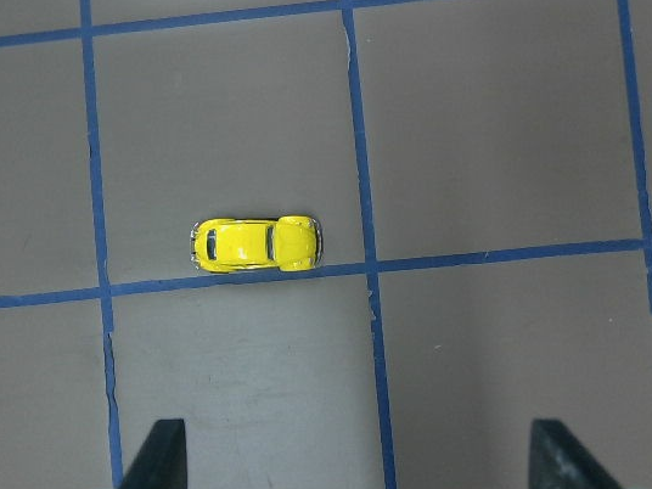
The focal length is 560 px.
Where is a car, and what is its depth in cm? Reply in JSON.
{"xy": [226, 246], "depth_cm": 46.8}
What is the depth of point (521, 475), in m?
0.489
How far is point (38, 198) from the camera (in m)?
0.516
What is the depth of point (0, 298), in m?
0.514
